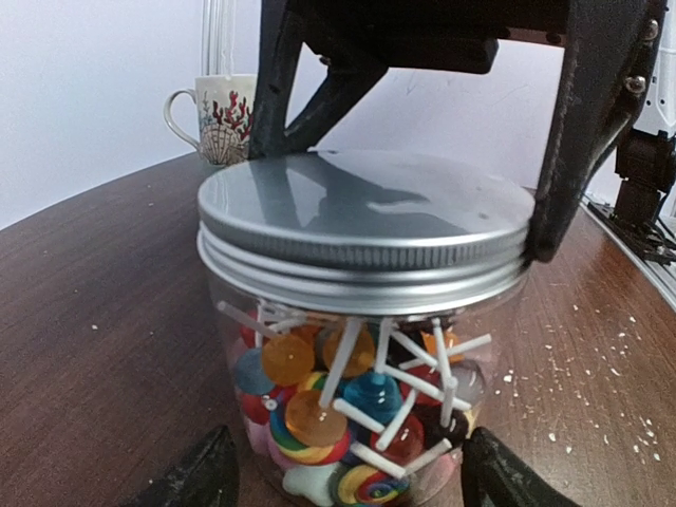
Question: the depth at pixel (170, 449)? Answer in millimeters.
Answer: 115 mm or so.

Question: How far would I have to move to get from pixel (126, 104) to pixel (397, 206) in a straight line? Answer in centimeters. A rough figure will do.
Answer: The distance is about 60 cm.

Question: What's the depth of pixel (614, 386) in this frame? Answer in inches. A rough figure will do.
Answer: About 6 in from the camera.

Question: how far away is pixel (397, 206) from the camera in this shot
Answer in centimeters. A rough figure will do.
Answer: 7 cm.

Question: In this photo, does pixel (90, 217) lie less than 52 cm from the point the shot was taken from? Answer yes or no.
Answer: Yes

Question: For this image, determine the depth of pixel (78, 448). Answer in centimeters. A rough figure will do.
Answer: Around 10 cm.

